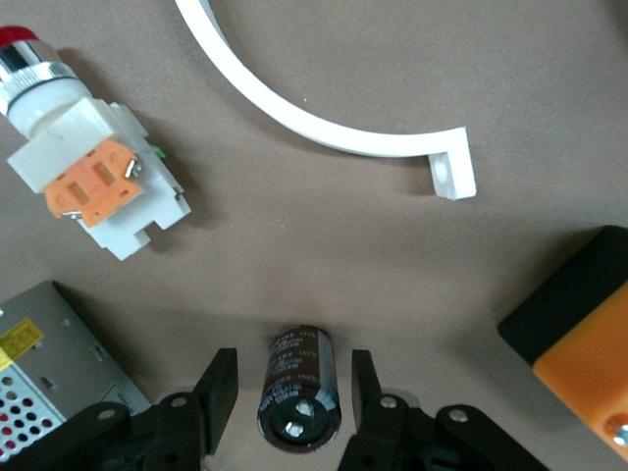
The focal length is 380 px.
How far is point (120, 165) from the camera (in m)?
0.128
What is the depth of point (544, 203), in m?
0.162
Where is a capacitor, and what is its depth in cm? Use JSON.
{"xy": [299, 417], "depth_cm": 13.2}
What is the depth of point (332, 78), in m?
0.148
